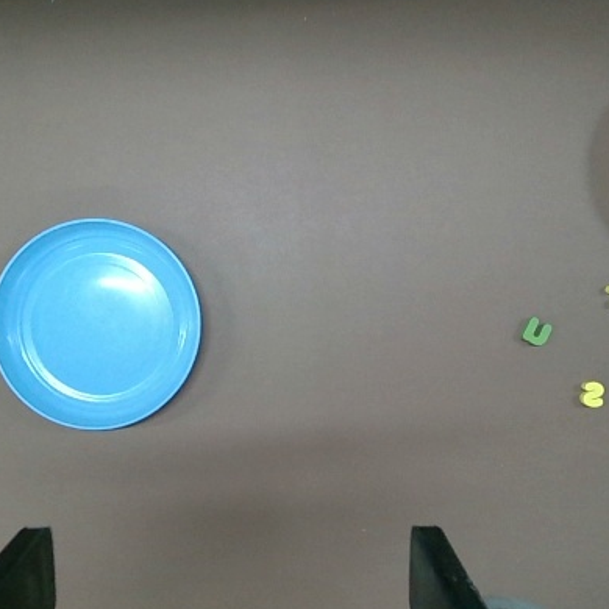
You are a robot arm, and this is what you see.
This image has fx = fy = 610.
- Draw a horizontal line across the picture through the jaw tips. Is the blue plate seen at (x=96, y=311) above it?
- Yes.
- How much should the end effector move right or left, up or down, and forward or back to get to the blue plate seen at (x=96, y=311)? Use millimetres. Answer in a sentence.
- The blue plate is 159 mm to the left, 26 mm up and 419 mm forward.
